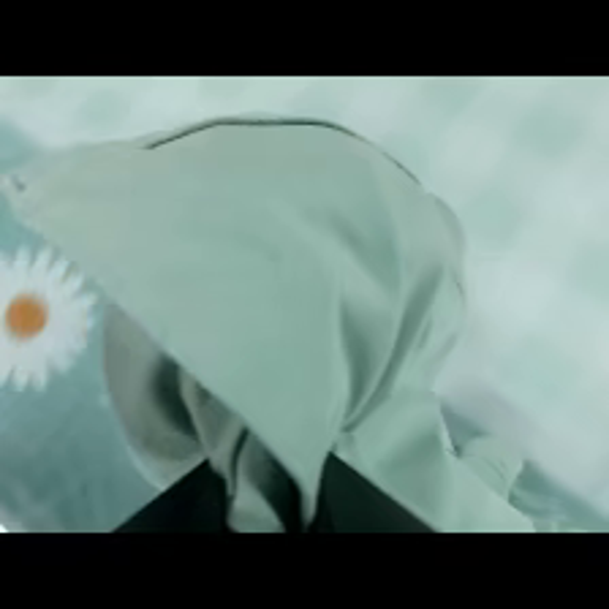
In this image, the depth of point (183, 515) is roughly 5in.
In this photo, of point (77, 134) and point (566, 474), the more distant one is point (77, 134).
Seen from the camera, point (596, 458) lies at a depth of 15in.
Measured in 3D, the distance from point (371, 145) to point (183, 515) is 15in.
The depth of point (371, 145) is 18in.
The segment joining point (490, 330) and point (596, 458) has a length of 4in.
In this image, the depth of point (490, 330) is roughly 16in.
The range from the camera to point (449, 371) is 16in.
